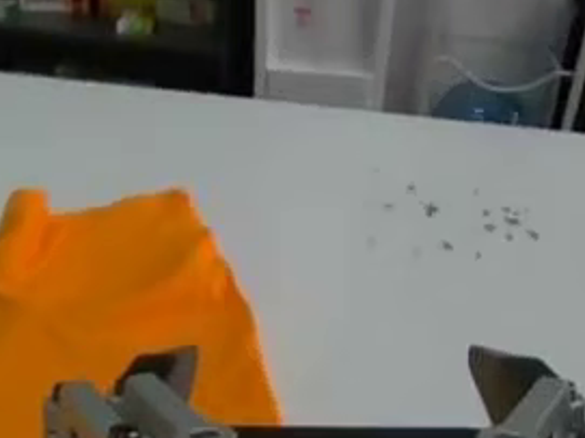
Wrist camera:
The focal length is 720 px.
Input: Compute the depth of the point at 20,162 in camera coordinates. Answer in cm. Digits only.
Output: 53.0
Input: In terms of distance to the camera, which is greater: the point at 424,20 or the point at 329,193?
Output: point at 424,20
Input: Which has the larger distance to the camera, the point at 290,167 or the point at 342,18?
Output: point at 342,18
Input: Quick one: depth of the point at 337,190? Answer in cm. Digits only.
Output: 51.9
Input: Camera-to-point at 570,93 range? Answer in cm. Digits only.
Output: 160.4
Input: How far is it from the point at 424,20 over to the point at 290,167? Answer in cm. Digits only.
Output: 143.8
